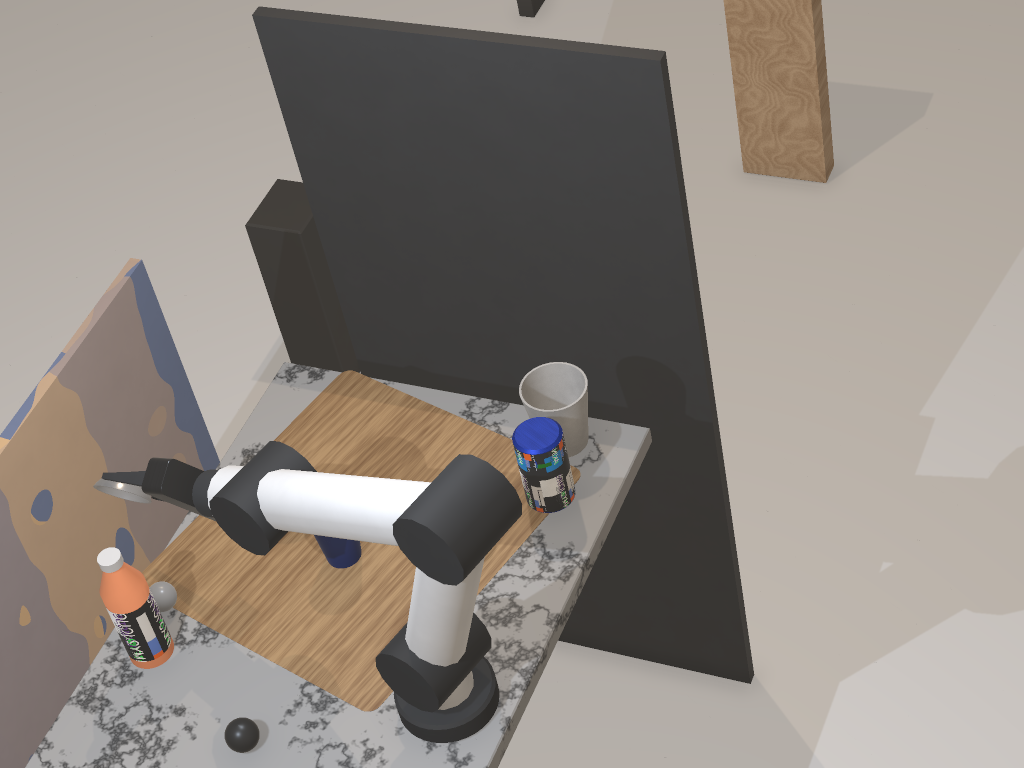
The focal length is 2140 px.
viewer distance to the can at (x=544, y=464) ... 9.0 feet
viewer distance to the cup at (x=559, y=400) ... 9.5 feet
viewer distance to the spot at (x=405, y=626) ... 8.3 feet
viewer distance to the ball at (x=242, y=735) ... 8.5 feet
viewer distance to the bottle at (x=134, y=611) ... 8.7 feet
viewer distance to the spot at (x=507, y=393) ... 10.7 feet
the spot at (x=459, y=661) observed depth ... 8.3 feet
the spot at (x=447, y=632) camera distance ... 8.0 feet
